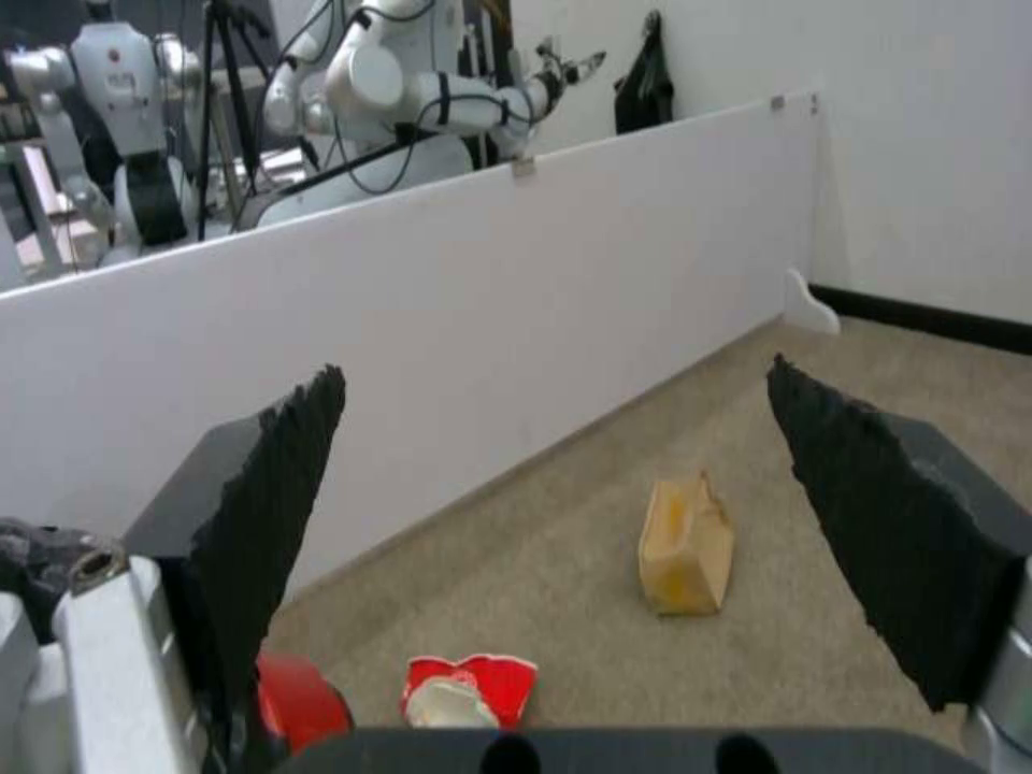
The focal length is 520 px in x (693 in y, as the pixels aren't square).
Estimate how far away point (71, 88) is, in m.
2.15
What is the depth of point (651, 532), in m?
0.69
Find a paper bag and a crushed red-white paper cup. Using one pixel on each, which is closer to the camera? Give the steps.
Paper bag: at (686, 546), depth ≈ 64.6 cm
Crushed red-white paper cup: at (482, 691), depth ≈ 57.6 cm
Comparison: 57.6 < 64.6
Answer: crushed red-white paper cup
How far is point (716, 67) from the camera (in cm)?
145.0
